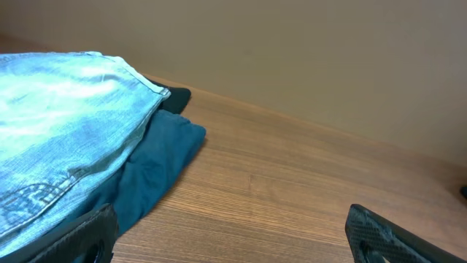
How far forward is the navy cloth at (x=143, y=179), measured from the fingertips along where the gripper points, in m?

0.171 m

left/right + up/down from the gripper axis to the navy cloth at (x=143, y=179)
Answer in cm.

Left 11.4 cm, down 11.3 cm

